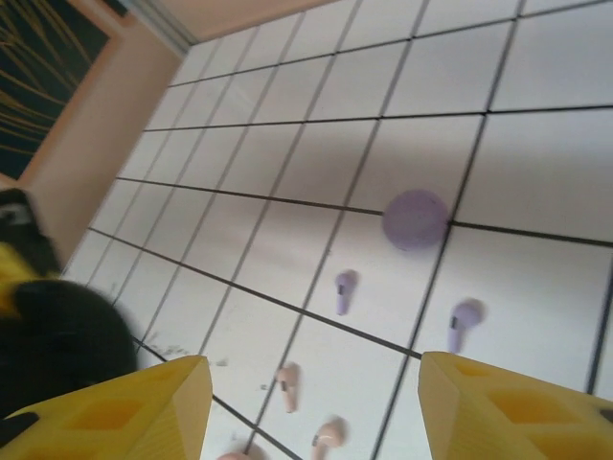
Distance of the lilac case seen at 415,218 relative to the pink earbuds seen at 287,378?
(A) 51.7 cm
(B) 15.8 cm
(C) 93.6 cm
(D) 28.6 cm
B
what is distance of the point at 603,313 to the camera
(A) 20.9 cm
(B) 31.0 cm
(C) 14.2 cm
(D) 9.6 cm
A
How much distance lies between the point at 589,41 and the lilac earbuds seen at 343,290, point to point?
(A) 26.4 cm
(B) 49.7 cm
(C) 93.6 cm
(D) 14.0 cm
A
Tell me the distance between the camera and the lilac earbuds seen at 343,290.
(A) 30.2 cm
(B) 20.3 cm
A
What's the 3D distance the point at 225,212 to the point at 300,30?
(A) 28.7 cm
(B) 59.2 cm
(C) 13.9 cm
(D) 122.3 cm
A
Depth-wise, how much farther is the point at 450,39 than the lilac case seen at 415,218?
(A) 8.2 cm
(B) 3.9 cm
A
What is the distance between the camera and the point at 56,181?
(A) 66.3 cm
(B) 38.4 cm
(C) 114.5 cm
A
